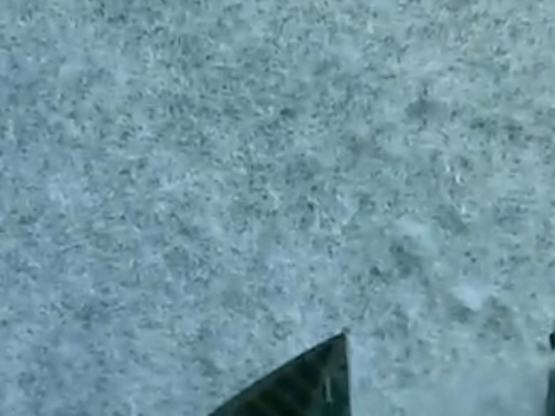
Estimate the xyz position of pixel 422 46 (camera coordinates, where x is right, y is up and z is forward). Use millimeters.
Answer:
(30, 33, 154)

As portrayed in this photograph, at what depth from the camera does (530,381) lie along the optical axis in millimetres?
142

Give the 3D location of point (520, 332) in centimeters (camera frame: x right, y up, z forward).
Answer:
(4.7, -2.4, 14.3)

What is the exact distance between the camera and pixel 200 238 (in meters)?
0.159

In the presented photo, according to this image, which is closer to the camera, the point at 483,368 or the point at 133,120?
the point at 483,368

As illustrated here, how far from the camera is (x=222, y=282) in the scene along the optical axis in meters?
0.157

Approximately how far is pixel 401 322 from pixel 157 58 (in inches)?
2.95

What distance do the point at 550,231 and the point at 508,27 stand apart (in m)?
0.042

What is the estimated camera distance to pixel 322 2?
0.159 meters

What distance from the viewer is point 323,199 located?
155 millimetres

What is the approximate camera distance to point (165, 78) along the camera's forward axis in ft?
0.540

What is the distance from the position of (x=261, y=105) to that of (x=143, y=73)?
26 millimetres

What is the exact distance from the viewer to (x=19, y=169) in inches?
6.65

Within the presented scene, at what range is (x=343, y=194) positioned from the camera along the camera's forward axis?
0.505 ft

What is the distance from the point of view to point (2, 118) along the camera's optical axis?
171 millimetres

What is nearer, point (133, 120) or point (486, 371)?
point (486, 371)

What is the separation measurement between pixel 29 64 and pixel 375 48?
0.074m

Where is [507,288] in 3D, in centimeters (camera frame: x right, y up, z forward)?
(4.5, -1.6, 14.4)

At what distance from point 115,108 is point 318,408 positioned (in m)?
0.082

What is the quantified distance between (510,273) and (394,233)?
0.024 meters
